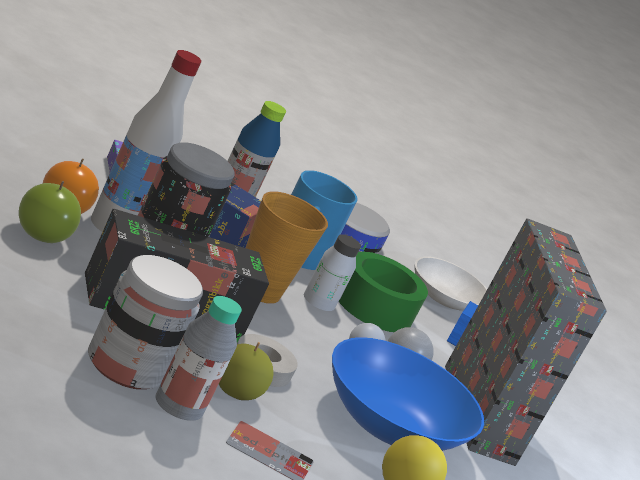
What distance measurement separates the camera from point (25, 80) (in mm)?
2261

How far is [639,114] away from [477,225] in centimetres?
105.6

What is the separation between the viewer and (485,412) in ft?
6.199

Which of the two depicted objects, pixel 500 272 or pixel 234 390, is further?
pixel 500 272

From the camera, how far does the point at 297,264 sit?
197.8 centimetres

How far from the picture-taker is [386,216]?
239.5 centimetres

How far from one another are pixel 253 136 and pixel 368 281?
245mm

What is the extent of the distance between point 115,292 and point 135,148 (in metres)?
0.291

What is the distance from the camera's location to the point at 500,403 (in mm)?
1874

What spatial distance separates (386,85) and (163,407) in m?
1.315

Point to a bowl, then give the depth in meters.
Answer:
(449, 283), 2.267 meters

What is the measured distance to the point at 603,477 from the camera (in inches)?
78.15

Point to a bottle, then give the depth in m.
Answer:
(147,142), 1.926 m

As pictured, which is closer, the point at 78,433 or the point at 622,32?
the point at 78,433

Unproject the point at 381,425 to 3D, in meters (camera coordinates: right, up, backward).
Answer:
(0.065, -0.195, -1.780)

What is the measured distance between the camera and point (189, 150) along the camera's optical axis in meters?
1.891

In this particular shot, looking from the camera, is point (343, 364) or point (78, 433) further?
point (343, 364)

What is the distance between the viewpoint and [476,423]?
73.40 inches

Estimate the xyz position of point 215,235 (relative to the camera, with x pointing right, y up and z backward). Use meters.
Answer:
(-0.125, 0.005, -2.029)
